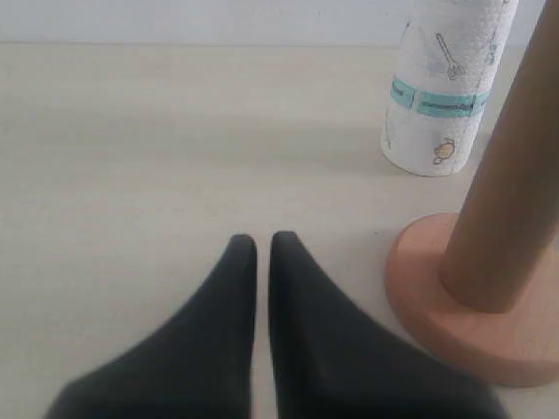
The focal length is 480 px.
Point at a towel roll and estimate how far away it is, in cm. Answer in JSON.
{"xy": [448, 75], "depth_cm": 38.8}
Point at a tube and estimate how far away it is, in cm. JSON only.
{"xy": [522, 153], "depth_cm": 24.7}
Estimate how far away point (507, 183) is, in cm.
25.6
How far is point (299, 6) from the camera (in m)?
0.630
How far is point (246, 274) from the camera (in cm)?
9.4
